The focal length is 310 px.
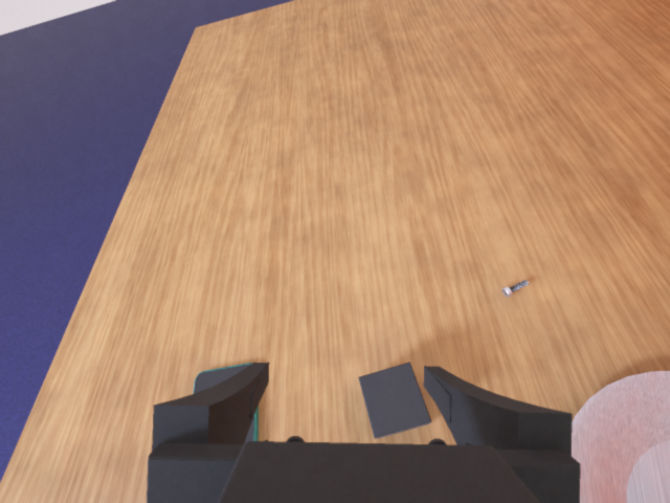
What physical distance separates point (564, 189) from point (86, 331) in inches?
26.29

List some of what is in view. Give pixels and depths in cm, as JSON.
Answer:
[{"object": "bolt", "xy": [511, 289], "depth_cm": 33.0}, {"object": "cube", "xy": [394, 400], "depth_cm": 26.2}]

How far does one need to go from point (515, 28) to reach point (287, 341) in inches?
28.08

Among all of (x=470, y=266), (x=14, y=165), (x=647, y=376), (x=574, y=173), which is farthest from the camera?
(x=14, y=165)

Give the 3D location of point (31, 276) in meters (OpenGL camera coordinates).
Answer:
(-1.420, -0.115, -1.432)

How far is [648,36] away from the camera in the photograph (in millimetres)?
507

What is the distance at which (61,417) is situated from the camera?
367 millimetres

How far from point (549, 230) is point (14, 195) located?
264.0 cm

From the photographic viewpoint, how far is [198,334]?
1.272 ft

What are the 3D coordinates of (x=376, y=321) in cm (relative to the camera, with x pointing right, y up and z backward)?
(4.7, -8.0, -35.1)

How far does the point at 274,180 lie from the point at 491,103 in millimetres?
377

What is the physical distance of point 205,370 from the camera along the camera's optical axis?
0.361 metres

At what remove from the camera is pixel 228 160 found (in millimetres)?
560

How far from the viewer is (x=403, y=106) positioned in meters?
0.540

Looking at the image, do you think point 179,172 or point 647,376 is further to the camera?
point 179,172

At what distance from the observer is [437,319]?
338 mm

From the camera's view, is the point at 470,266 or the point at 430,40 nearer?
the point at 470,266

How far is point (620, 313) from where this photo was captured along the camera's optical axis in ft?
1.001
